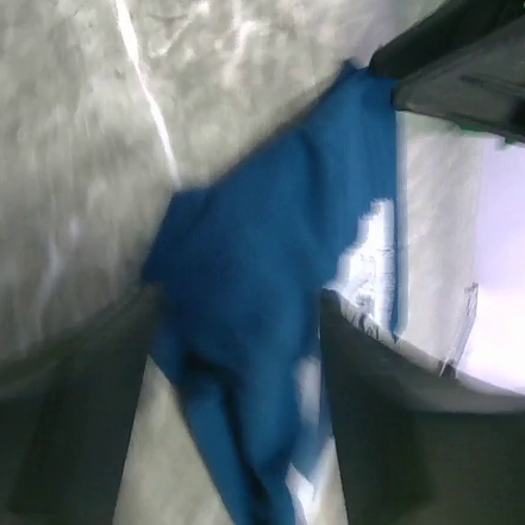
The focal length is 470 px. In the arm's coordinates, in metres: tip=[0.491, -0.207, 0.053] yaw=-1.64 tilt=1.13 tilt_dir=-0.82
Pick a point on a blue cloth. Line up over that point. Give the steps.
Blue cloth: pixel (248, 248)
Spot straight below the gripper: (169, 284)
Gap right in the image ≈ 0.024 m
Gap up in the image ≈ 0.011 m
Image right, in the arm's axes = (cos(yaw), sin(yaw)) = (cos(-1.64), sin(-1.64)) = (-0.069, -0.998)
Image up, in the arm's axes = (-sin(yaw), cos(yaw)) = (0.998, -0.069)
Move = gap right × image right + gap up × image up = 0.024 × (-0.069, -0.998) + 0.011 × (0.998, -0.069) = (0.009, -0.025) m
New position = tip + move = (0.491, -0.207) + (0.009, -0.025) = (0.500, -0.232) m
Distance to move = √(0.009² + (-0.025)²) = 0.027 m
Already lined up (within 0.02 m)? 0.027 ≥ 0.02, so no
